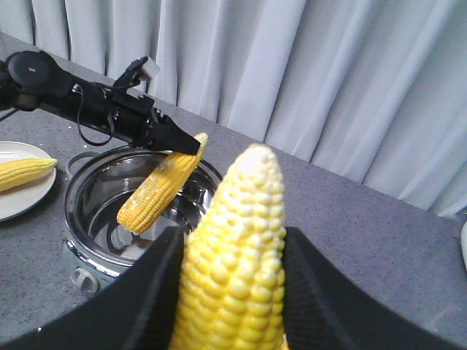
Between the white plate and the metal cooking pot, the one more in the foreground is the metal cooking pot.
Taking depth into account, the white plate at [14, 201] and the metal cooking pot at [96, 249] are 10.9 inches apart.
